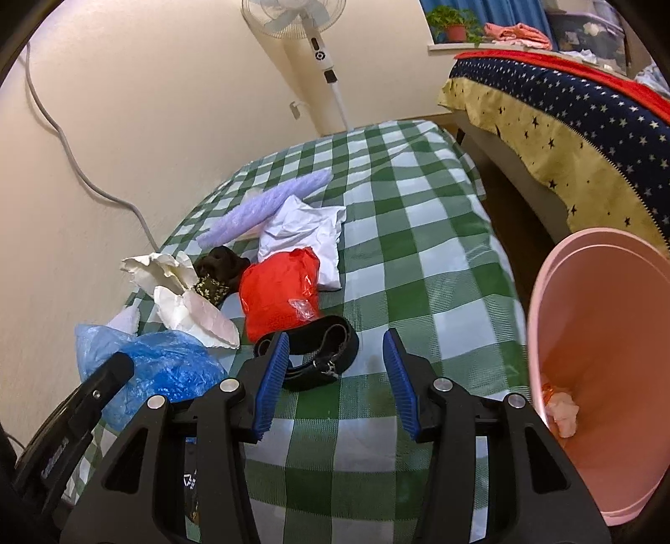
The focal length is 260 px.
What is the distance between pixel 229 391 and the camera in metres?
0.07

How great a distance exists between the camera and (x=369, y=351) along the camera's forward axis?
14.9 cm

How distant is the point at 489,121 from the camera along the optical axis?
0.51 m

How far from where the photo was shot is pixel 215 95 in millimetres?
527

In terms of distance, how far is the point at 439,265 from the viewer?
0.17m

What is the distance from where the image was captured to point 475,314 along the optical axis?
0.13 m

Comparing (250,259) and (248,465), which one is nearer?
(248,465)

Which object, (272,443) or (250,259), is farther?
(250,259)

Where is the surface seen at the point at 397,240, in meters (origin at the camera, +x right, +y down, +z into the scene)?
(0.050, -0.027, 0.200)

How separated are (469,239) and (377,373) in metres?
0.12

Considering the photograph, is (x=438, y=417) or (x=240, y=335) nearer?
(x=438, y=417)

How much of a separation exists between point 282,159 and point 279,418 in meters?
0.44

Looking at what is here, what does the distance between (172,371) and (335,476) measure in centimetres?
11.1

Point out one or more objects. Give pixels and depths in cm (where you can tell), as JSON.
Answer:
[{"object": "green checked table", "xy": [418, 234], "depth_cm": 19.5}, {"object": "red bag", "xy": [280, 293], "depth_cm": 16.7}, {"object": "pink bin", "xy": [603, 359]}, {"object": "black strap", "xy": [322, 351], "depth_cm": 13.3}]

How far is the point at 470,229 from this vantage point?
176 millimetres

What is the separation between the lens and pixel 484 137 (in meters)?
0.61

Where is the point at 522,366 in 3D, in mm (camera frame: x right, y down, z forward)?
(102, 49, 106)

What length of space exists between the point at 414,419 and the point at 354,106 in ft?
4.95
